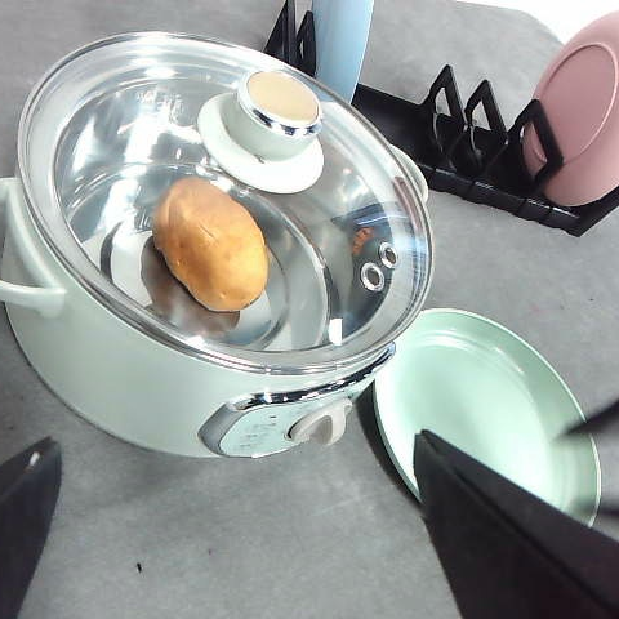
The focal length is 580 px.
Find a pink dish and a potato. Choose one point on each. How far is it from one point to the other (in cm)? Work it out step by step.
Pink dish: pixel (584, 108), depth ≈ 59.9 cm
Potato: pixel (210, 244), depth ≈ 35.4 cm
Offset in the image plane ≈ 40.1 cm
Depth offset = 59.9 - 35.4 = 24.5 cm
Straight-line distance = sqrt(offset in the image plane^2 + depth offset^2) = sqrt(40.1^2 + 24.5^2) = 47.0 cm
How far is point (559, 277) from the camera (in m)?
0.638
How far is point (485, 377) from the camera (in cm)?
51.9
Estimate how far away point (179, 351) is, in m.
0.262
